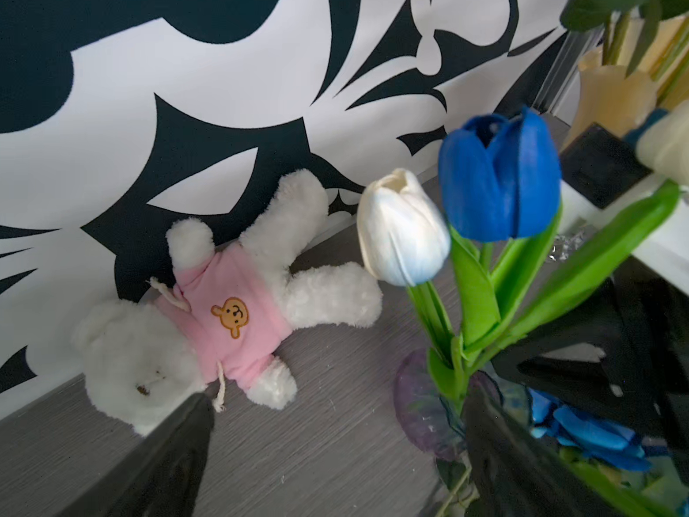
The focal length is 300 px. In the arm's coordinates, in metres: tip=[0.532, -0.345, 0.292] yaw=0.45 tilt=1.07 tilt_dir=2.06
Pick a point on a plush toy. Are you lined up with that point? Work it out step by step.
Plush toy: pixel (214, 326)
Going straight down, the gripper lands at: (354, 444)
Offset right in the picture ≈ -0.136 m
Offset up in the picture ≈ 0.093 m
Picture right, in the arm's axes = (cos(yaw), sin(yaw)) = (cos(0.45), sin(0.45)) = (0.900, 0.435)
Picture up, in the arm's axes = (-sin(yaw), cos(yaw)) = (-0.435, 0.900)
Move = offset right × picture right + offset up × picture up = -0.136 × (0.900, 0.435) + 0.093 × (-0.435, 0.900) = (-0.163, 0.025) m
Goal = tip + move = (0.532, -0.345) + (-0.163, 0.025) = (0.369, -0.320) m
Length of the move = √((-0.163)² + 0.025²) = 0.165 m
Lined up (within 0.02 m)? 0.165 ≥ 0.02, so no
